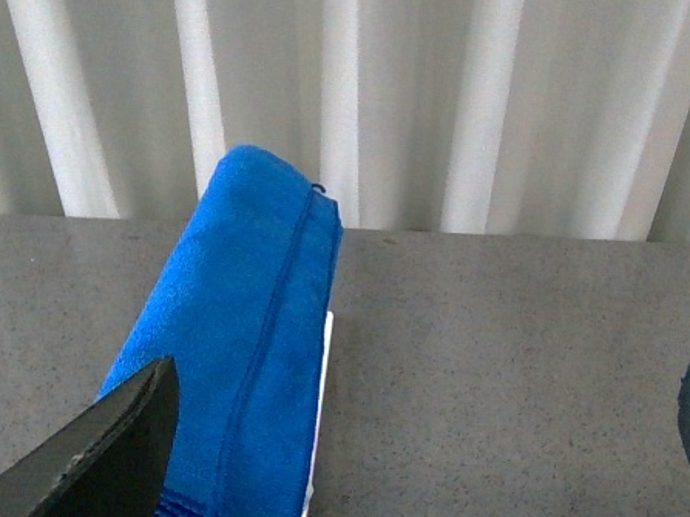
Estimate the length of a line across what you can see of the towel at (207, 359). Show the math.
True size ≈ 10.9 cm
Edges: (121, 350), (324, 373)
Size in the image = √((324 − 121)² + (373 − 350)²) = 204 px
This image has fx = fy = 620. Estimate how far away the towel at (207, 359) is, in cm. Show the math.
Distance = focal length × true size / size in the image = 620 × 10.9 / 204 = 33.1 cm
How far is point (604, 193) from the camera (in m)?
0.70
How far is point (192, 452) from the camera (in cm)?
26.6
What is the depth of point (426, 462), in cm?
43.7
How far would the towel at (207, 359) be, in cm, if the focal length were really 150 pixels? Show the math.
Distance = focal length × true size / size in the image = 150 × 10.9 / 204 = 8.0 cm
